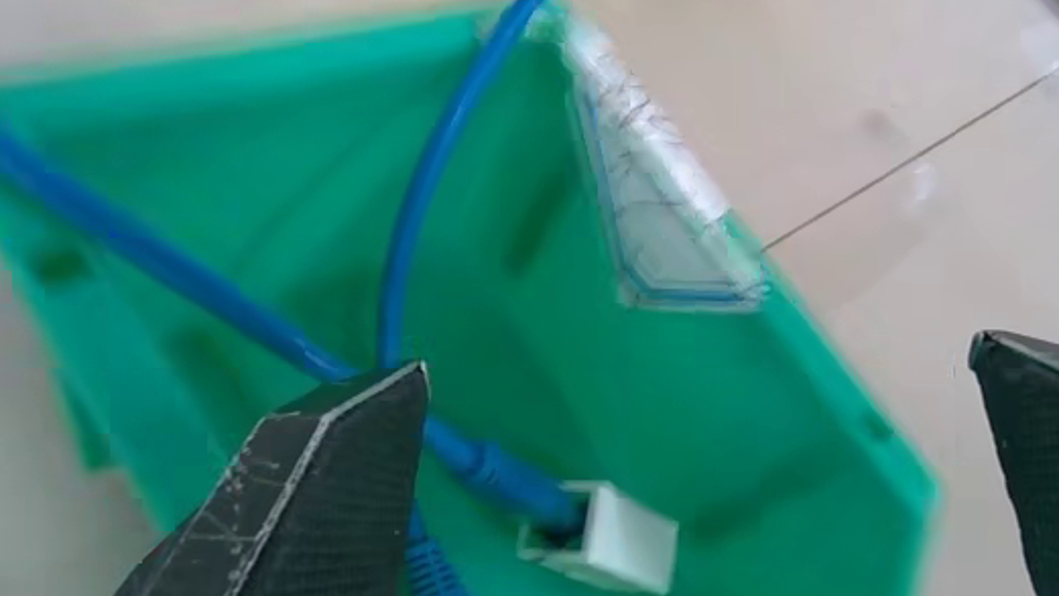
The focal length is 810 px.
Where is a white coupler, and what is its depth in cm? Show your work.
Pixel: (600, 538)
Edge pixels: (587, 582), (617, 490)
Size in pixels = sqrt((617 - 587)^2 + (582 - 490)^2) = 97 px
Actual size ≈ 2.4 cm
Depth = focal length * actual size / size in pixels = 810 * 2.4 / 97 = 20.0 cm
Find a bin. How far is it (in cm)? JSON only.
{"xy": [793, 399], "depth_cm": 16.9}
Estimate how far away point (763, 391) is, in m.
0.174
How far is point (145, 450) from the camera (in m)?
0.110
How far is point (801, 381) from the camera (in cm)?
16.7
